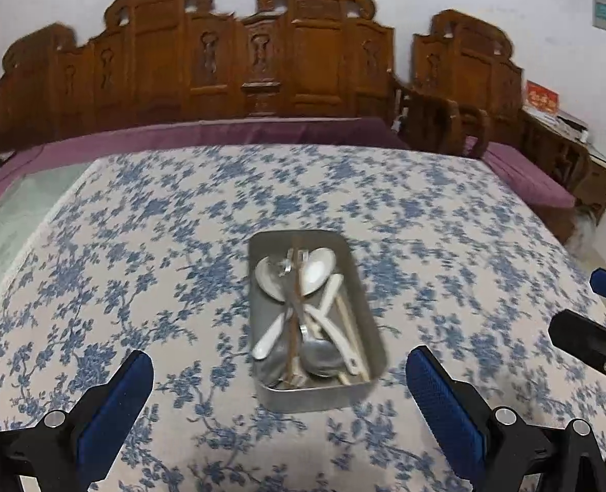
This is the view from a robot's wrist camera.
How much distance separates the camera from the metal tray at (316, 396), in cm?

24.2

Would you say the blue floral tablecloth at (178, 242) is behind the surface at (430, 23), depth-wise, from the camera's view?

No.

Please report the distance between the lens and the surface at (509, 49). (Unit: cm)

116.4

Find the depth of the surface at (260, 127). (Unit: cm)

114.5

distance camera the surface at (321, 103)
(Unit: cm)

127.4

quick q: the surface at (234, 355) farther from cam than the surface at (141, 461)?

Yes.

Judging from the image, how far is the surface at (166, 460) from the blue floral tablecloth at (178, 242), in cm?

30.5

